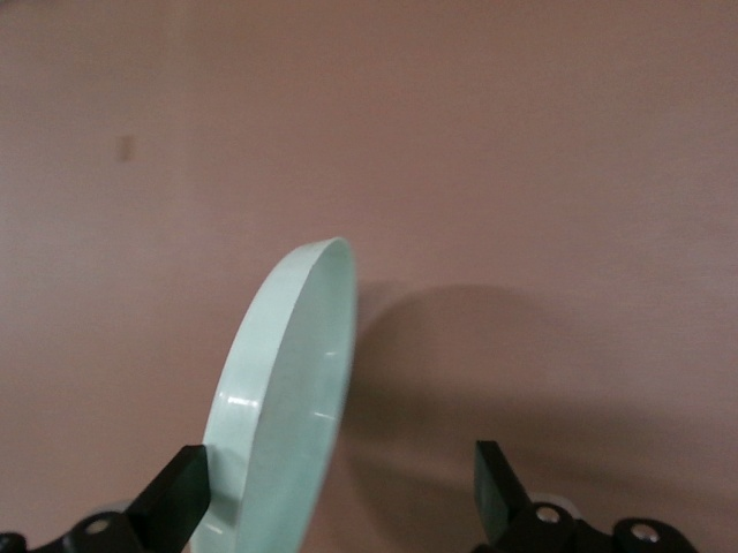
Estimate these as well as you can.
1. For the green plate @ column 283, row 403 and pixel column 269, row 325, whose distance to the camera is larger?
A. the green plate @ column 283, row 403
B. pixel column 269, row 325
A. the green plate @ column 283, row 403
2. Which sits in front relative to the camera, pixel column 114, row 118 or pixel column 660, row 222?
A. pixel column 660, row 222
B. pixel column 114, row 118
A. pixel column 660, row 222
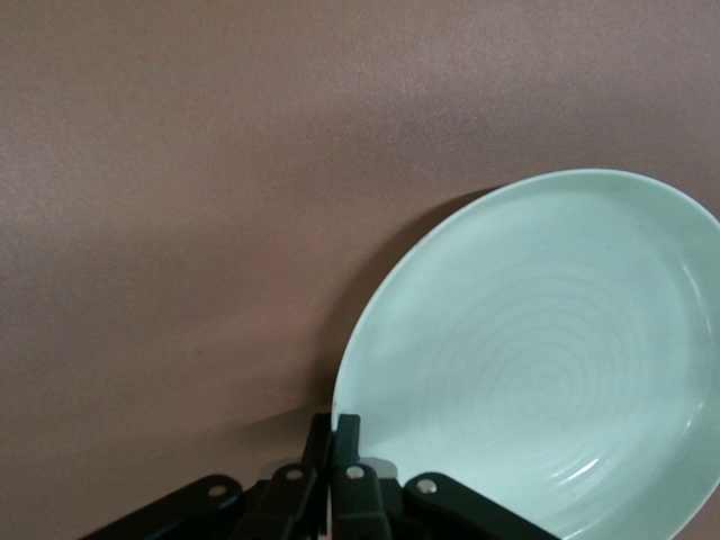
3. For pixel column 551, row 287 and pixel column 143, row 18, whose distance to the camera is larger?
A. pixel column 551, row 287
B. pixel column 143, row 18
A. pixel column 551, row 287
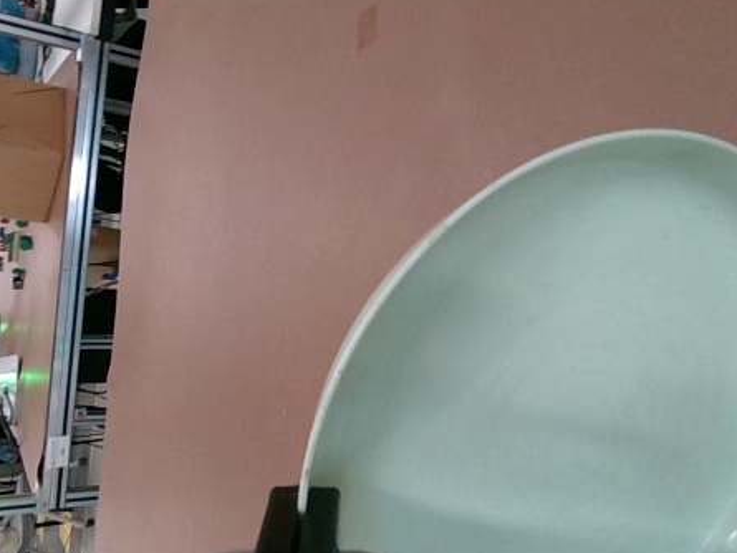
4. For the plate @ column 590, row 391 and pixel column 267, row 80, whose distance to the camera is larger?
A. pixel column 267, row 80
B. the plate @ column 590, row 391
A. pixel column 267, row 80
